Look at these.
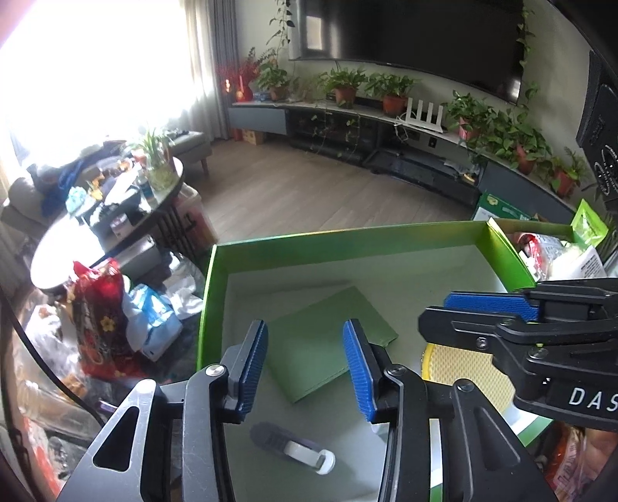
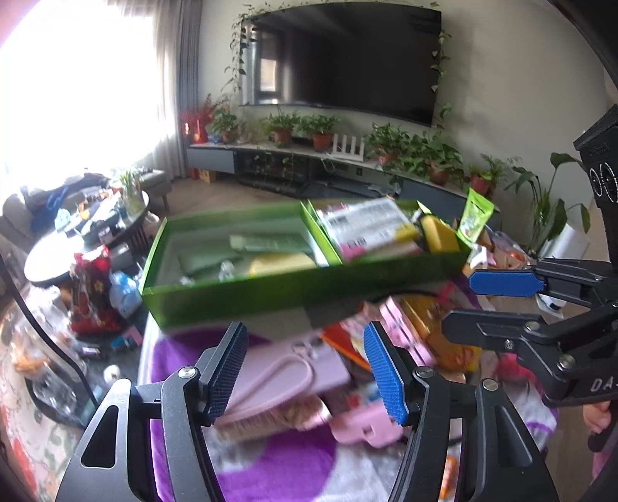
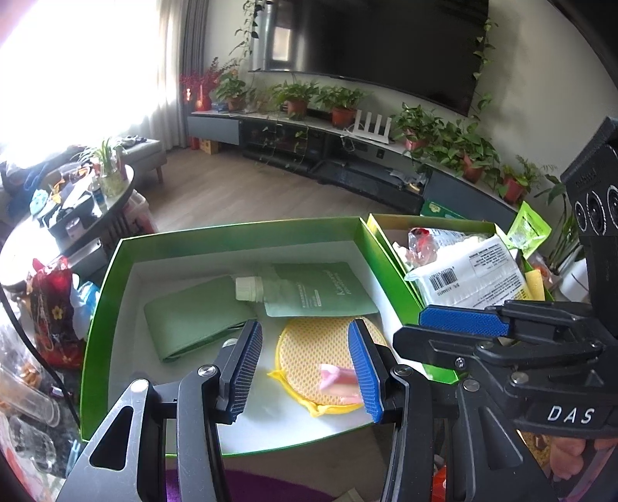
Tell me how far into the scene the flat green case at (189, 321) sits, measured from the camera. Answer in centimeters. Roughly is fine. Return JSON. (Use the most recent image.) {"value_cm": 20}
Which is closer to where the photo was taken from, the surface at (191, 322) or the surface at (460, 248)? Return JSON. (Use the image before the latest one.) {"value": "surface at (191, 322)"}
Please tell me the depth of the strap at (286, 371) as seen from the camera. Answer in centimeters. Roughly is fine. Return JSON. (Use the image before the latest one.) {"value_cm": 23}
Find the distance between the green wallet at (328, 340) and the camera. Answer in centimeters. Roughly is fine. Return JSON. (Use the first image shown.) {"value_cm": 18}
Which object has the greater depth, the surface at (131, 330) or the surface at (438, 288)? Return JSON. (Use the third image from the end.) {"value": "surface at (131, 330)"}
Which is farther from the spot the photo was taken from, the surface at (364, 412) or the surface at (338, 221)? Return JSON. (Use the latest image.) {"value": "surface at (338, 221)"}
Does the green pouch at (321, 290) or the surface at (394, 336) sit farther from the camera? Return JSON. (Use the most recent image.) {"value": "green pouch at (321, 290)"}
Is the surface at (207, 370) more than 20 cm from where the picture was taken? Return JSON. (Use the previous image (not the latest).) {"value": false}
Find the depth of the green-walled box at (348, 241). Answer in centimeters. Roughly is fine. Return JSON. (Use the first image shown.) {"value_cm": 20}
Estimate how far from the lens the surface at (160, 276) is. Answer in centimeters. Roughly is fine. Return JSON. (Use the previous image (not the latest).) {"value_cm": 32}
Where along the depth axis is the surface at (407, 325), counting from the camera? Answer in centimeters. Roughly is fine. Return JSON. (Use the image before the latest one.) {"value_cm": 24}
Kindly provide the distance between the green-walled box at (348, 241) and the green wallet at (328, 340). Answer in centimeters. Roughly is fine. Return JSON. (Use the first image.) {"value_cm": 8}
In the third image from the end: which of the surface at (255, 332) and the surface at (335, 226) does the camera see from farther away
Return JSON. {"value": "surface at (335, 226)"}
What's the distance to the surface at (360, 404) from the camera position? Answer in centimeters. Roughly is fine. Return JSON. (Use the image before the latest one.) {"value_cm": 21}
